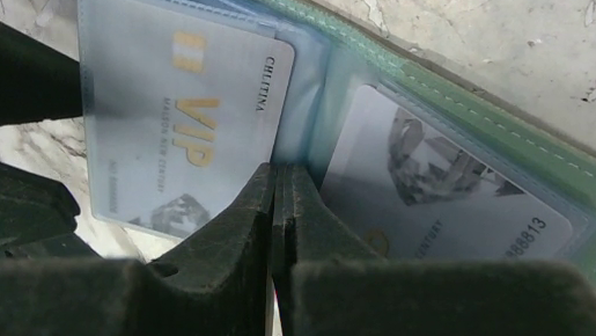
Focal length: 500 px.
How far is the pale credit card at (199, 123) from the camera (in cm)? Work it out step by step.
Actual size: about 5.7 cm
Opposite edges: (84, 95), (273, 142)
Size in pixels = sqrt((273 - 84)^2 + (142 - 95)^2) = 195 px
Depth = focal length * actual size / size in pixels = 500 * 5.7 / 195 = 14.6 cm
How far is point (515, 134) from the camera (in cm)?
10.4
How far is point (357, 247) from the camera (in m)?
0.08
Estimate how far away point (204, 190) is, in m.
0.16
